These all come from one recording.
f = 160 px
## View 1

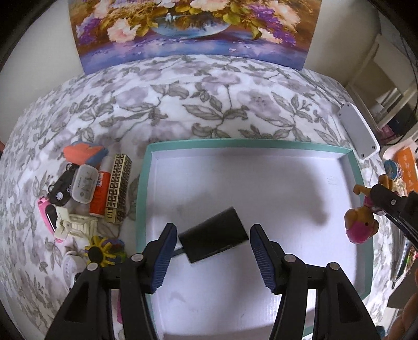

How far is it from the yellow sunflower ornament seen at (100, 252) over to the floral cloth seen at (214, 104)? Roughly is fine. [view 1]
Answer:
0.24 meters
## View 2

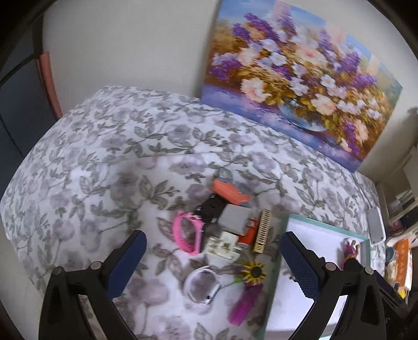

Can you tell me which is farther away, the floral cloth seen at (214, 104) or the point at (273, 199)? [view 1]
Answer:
the floral cloth seen at (214, 104)
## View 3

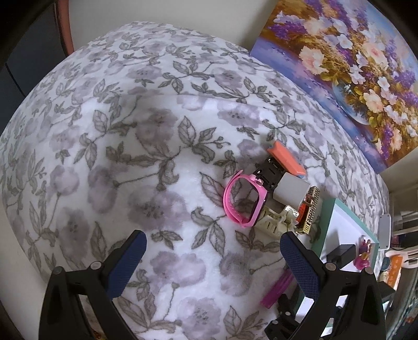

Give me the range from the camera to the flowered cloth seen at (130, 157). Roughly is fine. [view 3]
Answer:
0.19 meters
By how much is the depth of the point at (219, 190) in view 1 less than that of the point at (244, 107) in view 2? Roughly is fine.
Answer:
0.25 meters
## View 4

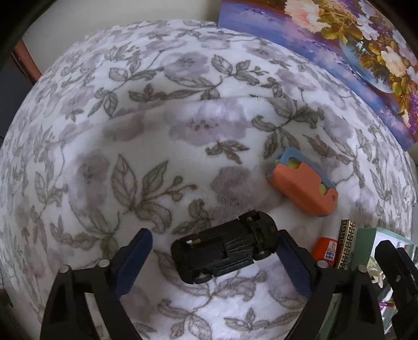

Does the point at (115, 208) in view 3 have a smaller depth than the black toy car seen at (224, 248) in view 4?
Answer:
no
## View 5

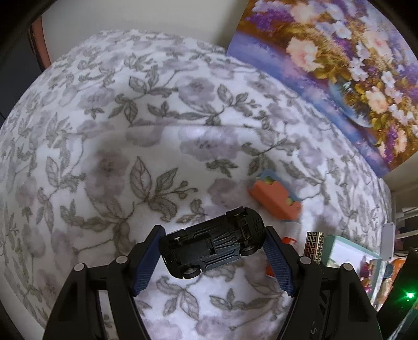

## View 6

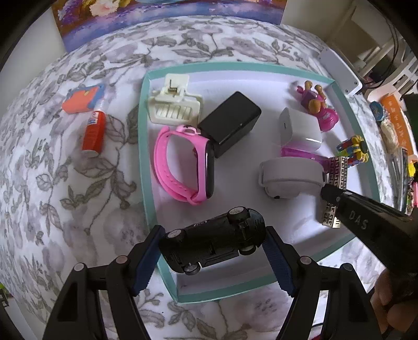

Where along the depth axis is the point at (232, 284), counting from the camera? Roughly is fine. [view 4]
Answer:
0.12 meters
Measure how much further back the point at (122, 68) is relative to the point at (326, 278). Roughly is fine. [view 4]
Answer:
0.11 meters
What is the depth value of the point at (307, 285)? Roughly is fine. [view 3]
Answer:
0.06 meters
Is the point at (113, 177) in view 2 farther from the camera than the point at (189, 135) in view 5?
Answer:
yes
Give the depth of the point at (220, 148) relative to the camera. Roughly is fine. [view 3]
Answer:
0.23 meters
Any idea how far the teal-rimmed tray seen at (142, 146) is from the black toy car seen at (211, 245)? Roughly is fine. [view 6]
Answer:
0.10 meters
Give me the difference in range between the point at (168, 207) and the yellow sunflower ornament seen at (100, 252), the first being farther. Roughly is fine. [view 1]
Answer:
0.06 meters
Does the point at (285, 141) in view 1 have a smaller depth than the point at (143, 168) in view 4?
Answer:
no
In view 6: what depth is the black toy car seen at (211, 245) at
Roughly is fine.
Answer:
0.10 meters
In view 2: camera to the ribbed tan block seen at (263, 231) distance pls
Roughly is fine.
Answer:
0.25 meters
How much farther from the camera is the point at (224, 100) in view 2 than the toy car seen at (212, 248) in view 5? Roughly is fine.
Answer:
0.34 meters
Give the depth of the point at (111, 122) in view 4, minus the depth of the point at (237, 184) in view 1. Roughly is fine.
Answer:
-0.05 meters
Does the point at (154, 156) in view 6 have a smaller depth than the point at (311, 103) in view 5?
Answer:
yes
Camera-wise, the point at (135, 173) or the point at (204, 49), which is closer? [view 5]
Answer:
the point at (135, 173)
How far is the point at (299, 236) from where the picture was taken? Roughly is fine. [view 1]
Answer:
0.16 meters
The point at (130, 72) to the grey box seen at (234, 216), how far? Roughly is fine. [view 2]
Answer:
0.65 meters
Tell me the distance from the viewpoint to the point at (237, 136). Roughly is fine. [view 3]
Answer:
0.24 meters
